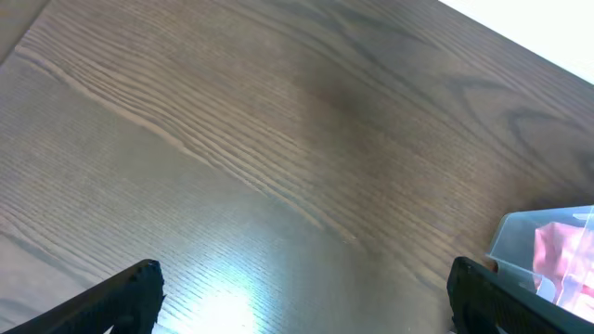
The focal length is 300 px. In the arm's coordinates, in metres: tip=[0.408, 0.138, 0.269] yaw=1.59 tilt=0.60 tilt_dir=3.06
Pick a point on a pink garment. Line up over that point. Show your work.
Pink garment: pixel (563, 241)
Where the gripper would land: (280, 226)
Offset right in the picture ≈ 0.302 m
Offset up in the picture ≈ -0.012 m
Picture right, in the arm's axes = (cos(yaw), sin(yaw)) = (cos(1.59), sin(1.59)) = (-0.019, 1.000)
Picture up, in the arm's axes = (-sin(yaw), cos(yaw)) = (-1.000, -0.019)
Move = offset right × picture right + offset up × picture up = 0.302 × (-0.019, 1.000) + (-0.012) × (-1.000, -0.019) = (0.006, 0.302) m
Target = tip + move = (0.408, 0.138) + (0.006, 0.302) = (0.414, 0.440) m
Distance to move = √(0.006² + 0.302²) = 0.302 m
Lined up before the move (within 0.02 m)? 0.302 ≥ 0.02, so no
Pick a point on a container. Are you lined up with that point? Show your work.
Container: pixel (512, 245)
Where the gripper would land: (280, 226)
Offset right in the picture ≈ 0.287 m
Offset up in the picture ≈ -0.022 m
Picture right, in the arm's axes = (cos(yaw), sin(yaw)) = (cos(1.59), sin(1.59)) = (-0.019, 1.000)
Picture up, in the arm's axes = (-sin(yaw), cos(yaw)) = (-1.000, -0.019)
Move = offset right × picture right + offset up × picture up = 0.287 × (-0.019, 1.000) + (-0.022) × (-1.000, -0.019) = (0.017, 0.287) m
Target = tip + move = (0.408, 0.138) + (0.017, 0.287) = (0.425, 0.425) m
Distance to move = √(0.017² + 0.287²) = 0.288 m
Lined up (within 0.02 m)? 0.288 ≥ 0.02, so no
